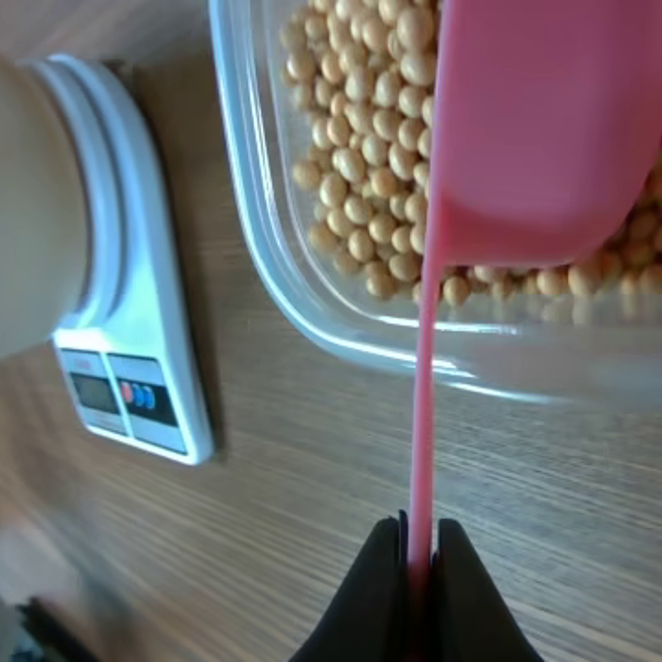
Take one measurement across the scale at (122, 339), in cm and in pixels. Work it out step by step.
True size ≈ 21.2 cm
Opposite edges: (70, 58), (144, 448)
Apparent size = √((144 − 70)² + (448 − 58)²) = 397 px
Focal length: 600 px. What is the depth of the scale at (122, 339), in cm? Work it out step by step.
Depth = focal length × true size / apparent size = 600 × 21.2 / 397 = 32.0 cm
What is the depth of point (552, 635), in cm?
19.8
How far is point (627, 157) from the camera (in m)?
0.105
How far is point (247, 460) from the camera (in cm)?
30.4
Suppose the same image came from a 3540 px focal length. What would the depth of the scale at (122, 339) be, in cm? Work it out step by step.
Depth = focal length × true size / apparent size = 3540 × 21.2 / 397 = 189.0 cm
